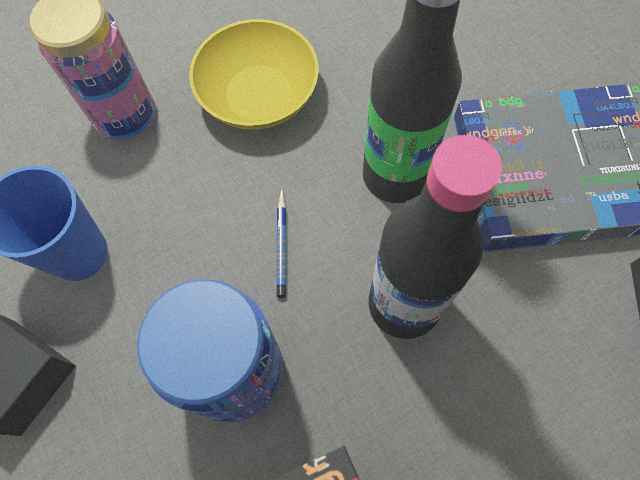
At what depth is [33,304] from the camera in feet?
1.538

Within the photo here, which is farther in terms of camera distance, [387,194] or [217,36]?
[217,36]

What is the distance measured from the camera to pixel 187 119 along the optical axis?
532mm

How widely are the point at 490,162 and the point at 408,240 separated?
0.239 ft

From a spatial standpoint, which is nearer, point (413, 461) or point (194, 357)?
point (194, 357)

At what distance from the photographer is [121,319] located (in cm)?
46.3

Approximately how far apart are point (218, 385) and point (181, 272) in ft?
0.568

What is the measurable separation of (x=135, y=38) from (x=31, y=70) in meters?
0.106

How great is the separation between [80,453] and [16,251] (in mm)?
160

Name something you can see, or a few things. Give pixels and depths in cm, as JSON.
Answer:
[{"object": "cup", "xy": [41, 218], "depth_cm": 46.0}, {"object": "bowl", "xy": [254, 74], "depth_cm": 54.5}]

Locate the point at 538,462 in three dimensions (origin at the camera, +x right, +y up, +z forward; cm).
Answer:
(16.1, -16.4, 41.6)

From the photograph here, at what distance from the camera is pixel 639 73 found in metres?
0.540

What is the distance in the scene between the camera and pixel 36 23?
411mm

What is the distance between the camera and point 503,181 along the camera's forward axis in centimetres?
47.0

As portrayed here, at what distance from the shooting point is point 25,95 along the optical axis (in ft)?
1.793

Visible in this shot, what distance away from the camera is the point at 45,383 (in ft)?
1.382

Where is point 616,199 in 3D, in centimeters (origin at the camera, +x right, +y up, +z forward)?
(24.3, 3.3, 46.2)
